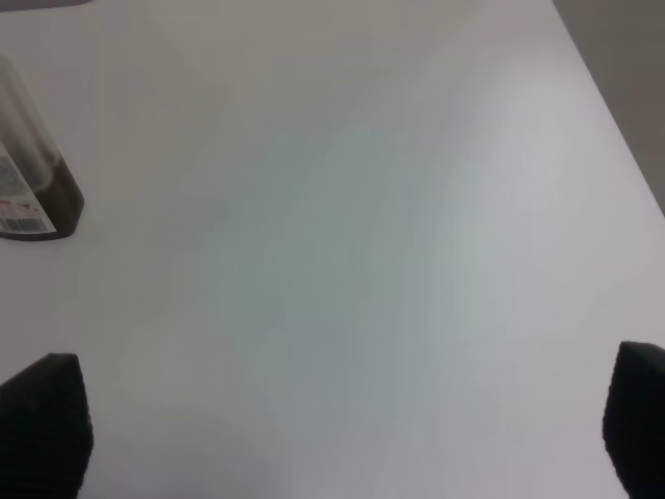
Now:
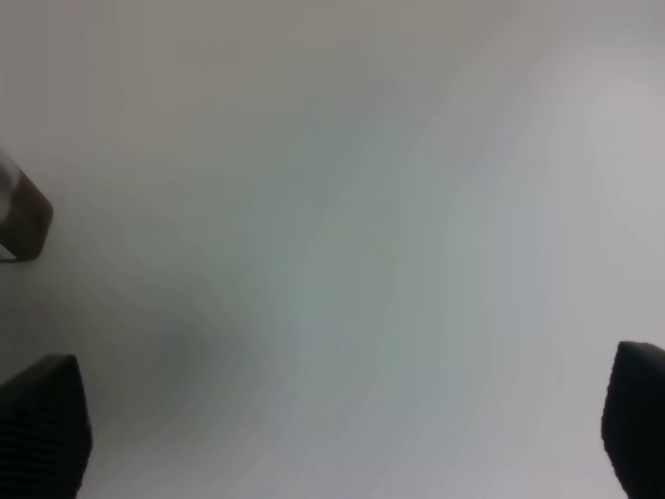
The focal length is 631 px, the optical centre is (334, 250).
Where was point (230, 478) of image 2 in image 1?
[234, 363]
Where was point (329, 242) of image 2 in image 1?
[301, 203]
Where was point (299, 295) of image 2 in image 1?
[280, 239]
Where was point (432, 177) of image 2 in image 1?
[378, 155]
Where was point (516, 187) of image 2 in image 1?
[445, 156]
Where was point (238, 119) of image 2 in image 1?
[222, 131]
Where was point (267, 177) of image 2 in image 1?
[248, 165]
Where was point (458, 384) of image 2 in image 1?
[413, 286]
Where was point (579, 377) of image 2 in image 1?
[510, 274]
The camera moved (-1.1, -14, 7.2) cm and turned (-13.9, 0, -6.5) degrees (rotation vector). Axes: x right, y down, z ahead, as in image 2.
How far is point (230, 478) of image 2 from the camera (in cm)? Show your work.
Same point in image 1: (234, 363)
Lens distortion: small
With the camera's turn undone = (234, 363) rotated by (13.9, 0, 6.5) degrees = (232, 197)
Parallax in y = 197 - 478 = -281 px
Pixels from centre = 197 - 250 = -53 px
Depth = (focal length * move down - pixels from centre * move ahead) / parallax = (631 * (-14) - (-53) * 7.2) / (-281) = (-8834 - (-381.6)) / (-281) = -8452.4 / (-281) = 30.1 cm
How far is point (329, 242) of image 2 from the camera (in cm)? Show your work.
Same point in image 1: (301, 203)
Lens distortion: small
With the camera's turn undone = (301, 203) rotated by (13.9, 0, 6.5) degrees = (314, 40)
Parallax in y = 40 - 242 = -202 px
Pixels from centre = 40 - 250 = -210 px
Depth = (focal length * move down - pixels from centre * move ahead) / parallax = (631 * (-14) - (-210) * 7.2) / (-202) = (-8834 - (-1512)) / (-202) = -7322 / (-202) = 36.2 cm
